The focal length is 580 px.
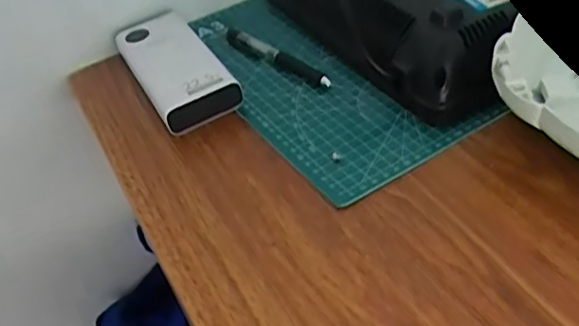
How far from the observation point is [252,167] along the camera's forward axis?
1.453 ft

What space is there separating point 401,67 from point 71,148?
397 millimetres

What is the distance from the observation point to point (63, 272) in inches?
31.20

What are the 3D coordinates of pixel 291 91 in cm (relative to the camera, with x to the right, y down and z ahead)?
(0.2, -6.0, 48.7)

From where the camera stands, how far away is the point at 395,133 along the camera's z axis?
1.449ft

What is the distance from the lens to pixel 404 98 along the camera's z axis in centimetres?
45.7

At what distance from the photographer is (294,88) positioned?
0.49 meters

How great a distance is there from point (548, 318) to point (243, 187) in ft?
0.72

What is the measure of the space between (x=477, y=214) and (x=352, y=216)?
81mm

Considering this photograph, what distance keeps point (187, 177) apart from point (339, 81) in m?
0.15

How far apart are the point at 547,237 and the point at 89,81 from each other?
0.40 m

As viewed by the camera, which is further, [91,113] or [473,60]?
[91,113]

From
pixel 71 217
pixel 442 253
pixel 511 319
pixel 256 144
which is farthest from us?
pixel 71 217

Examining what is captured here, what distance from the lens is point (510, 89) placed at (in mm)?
377

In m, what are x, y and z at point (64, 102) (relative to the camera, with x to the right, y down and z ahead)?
(-0.227, -0.061, 0.585)

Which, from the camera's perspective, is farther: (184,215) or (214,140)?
(214,140)

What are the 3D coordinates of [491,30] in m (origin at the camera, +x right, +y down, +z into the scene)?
(0.153, -0.100, 0.441)

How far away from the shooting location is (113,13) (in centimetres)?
47.1

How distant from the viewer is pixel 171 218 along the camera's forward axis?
407 millimetres

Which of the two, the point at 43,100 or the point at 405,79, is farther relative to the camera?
the point at 43,100

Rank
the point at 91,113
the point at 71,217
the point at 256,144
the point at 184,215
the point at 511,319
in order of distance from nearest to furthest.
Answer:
the point at 511,319 → the point at 184,215 → the point at 256,144 → the point at 91,113 → the point at 71,217

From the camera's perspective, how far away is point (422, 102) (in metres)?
0.45

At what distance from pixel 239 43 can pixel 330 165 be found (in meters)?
0.19
